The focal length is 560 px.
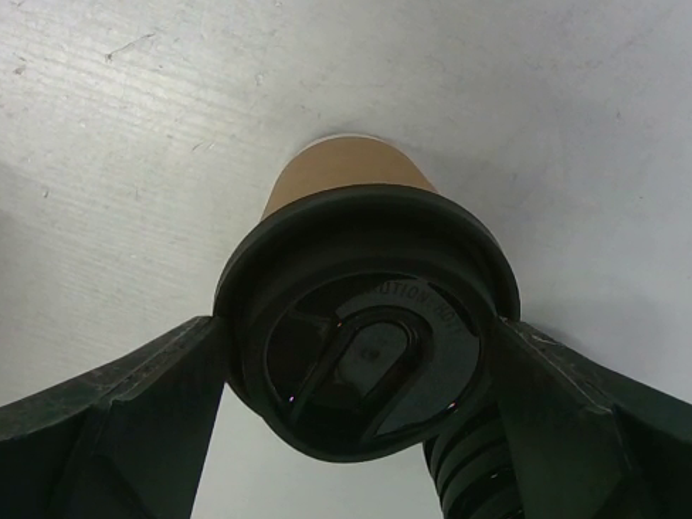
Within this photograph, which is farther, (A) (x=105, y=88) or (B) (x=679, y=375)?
(B) (x=679, y=375)

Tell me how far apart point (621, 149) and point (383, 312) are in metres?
0.152

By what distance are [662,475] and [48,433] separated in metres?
0.075

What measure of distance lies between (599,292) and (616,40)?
0.117 m

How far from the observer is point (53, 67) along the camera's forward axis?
0.211m

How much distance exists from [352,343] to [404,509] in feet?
0.786

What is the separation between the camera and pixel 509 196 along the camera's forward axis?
0.784 ft

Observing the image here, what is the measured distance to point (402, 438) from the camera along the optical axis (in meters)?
0.157

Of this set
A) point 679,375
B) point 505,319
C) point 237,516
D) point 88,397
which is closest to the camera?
point 88,397

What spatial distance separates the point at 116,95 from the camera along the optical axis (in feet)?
0.710

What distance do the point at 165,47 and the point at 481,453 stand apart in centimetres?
19.7

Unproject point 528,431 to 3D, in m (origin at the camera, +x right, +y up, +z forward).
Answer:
(0.038, -0.036, 0.118)

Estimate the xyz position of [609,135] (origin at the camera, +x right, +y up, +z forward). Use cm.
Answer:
(10.9, 5.1, 22.5)

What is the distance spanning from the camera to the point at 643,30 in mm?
204

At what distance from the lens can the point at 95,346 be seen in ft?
0.911

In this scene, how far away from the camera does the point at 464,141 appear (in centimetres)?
22.7

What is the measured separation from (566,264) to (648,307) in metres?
0.052

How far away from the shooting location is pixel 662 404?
0.278 feet

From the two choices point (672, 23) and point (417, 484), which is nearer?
point (672, 23)

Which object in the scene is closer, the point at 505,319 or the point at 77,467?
the point at 77,467

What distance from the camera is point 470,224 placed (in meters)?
0.140

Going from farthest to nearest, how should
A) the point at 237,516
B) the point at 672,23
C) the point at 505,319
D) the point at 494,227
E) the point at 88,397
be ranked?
the point at 237,516
the point at 494,227
the point at 672,23
the point at 505,319
the point at 88,397

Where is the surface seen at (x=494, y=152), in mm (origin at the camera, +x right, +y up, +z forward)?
(62, 45, 229)
